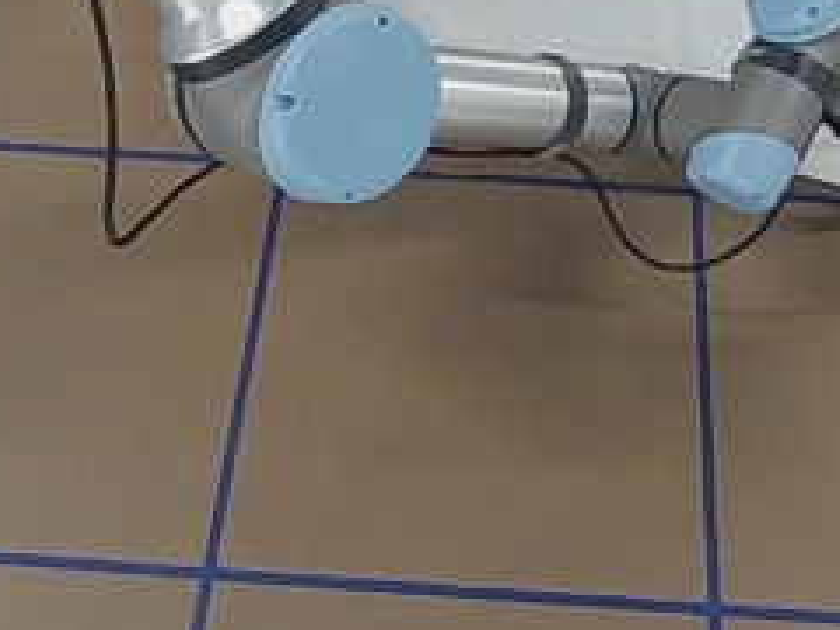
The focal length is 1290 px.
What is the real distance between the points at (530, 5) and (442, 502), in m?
0.56
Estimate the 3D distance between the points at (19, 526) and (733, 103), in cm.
66.1
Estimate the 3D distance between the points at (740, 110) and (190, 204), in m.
0.53
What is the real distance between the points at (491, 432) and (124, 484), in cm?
30.7
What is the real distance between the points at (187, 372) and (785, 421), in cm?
51.7
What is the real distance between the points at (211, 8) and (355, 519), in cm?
50.2
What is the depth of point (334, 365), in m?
1.13
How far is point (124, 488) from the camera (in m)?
1.06
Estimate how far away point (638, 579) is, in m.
1.02
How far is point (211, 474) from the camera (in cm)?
107.3
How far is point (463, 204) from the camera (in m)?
1.23
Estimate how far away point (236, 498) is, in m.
1.06
